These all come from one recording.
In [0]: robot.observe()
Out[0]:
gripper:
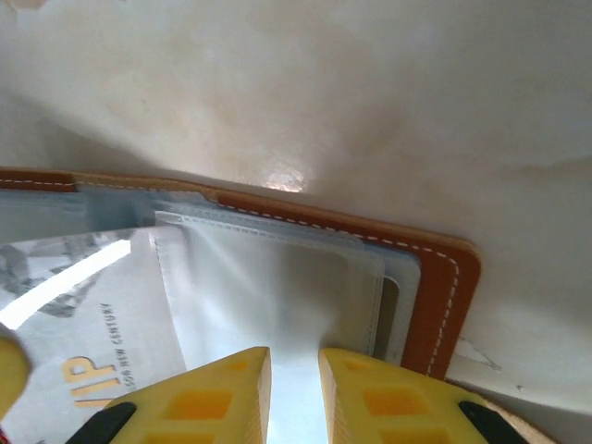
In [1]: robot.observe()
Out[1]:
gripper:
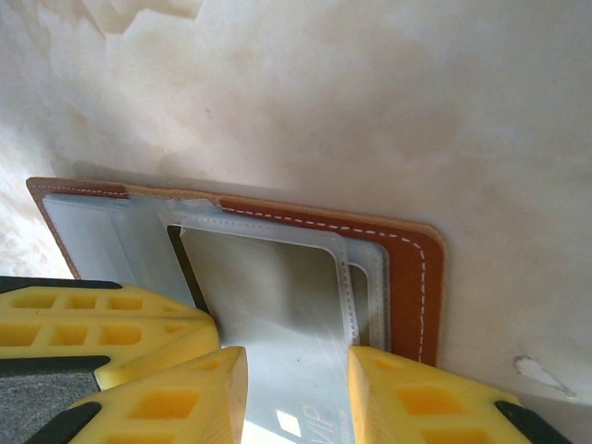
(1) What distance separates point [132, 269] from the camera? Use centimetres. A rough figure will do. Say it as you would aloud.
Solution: Thirteen centimetres
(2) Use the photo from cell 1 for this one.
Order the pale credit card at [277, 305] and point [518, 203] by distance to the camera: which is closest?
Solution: Point [518, 203]
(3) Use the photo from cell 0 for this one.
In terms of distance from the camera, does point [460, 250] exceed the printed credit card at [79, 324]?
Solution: No
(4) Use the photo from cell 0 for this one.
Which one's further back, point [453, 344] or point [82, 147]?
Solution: Point [82, 147]
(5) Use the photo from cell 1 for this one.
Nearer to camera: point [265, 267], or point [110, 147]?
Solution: Point [265, 267]
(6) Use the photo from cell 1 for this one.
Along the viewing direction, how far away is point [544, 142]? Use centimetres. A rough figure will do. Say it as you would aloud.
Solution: Six centimetres
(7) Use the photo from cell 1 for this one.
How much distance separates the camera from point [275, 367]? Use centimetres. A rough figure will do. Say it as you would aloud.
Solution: Eleven centimetres
